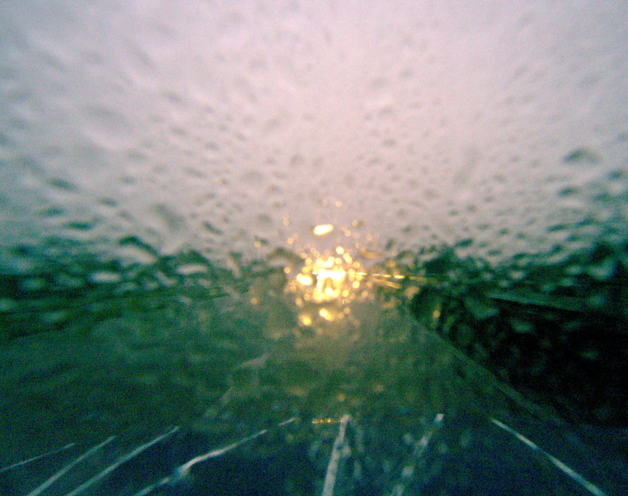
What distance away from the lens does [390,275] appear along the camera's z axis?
2110cm

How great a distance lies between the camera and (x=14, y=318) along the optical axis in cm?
2149

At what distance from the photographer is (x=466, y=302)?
7.75m

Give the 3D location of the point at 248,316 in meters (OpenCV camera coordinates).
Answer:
(-2.57, 2.84, 11.56)

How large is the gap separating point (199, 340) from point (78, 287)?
5245 centimetres

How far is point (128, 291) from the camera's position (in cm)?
4581

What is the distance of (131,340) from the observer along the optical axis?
8244mm

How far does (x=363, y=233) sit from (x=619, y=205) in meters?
29.2

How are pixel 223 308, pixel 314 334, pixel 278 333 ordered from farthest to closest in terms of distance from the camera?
pixel 223 308 > pixel 278 333 > pixel 314 334

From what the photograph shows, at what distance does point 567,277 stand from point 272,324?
91.9 feet

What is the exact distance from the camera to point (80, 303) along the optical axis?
3474 cm

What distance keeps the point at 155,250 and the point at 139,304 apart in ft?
182

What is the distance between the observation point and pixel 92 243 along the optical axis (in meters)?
49.0

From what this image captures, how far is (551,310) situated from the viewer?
10556mm

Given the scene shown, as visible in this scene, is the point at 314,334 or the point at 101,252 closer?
the point at 314,334

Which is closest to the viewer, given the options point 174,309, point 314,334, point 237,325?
point 314,334

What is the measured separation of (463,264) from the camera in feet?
130

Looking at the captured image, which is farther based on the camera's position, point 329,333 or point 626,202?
point 626,202

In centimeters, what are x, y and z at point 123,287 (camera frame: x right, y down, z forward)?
(-3334, 732, 5399)

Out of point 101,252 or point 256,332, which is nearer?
point 256,332

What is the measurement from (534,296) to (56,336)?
13.0 meters

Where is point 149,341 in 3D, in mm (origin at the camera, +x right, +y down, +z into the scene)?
(-4394, 2562, 7978)

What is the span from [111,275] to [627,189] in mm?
68034
